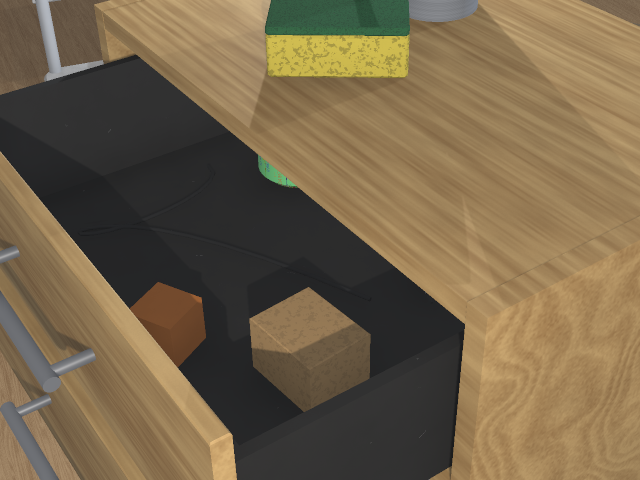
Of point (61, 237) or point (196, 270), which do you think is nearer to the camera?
point (61, 237)

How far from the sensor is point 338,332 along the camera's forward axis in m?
0.626

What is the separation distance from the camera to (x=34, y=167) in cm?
81.5

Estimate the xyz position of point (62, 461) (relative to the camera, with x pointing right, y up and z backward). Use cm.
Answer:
(-50.9, -43.8, -196.2)

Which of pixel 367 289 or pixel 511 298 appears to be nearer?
pixel 511 298

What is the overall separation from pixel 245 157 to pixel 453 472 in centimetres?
39.1

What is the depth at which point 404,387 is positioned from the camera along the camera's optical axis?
1.729 feet

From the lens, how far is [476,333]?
1.663 feet

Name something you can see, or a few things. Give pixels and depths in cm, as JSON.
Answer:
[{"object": "cube", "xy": [172, 320], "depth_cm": 65.0}]

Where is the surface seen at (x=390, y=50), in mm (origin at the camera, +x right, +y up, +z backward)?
(49, 131, -685)

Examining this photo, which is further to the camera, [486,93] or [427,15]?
[427,15]

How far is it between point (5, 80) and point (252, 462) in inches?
118.88

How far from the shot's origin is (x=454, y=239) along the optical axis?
1.794 feet

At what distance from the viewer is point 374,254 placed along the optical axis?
0.762 meters

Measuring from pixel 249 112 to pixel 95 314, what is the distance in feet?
0.613

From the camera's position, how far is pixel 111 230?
31.09 inches

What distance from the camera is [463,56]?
0.724 m

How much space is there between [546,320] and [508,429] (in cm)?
7.5
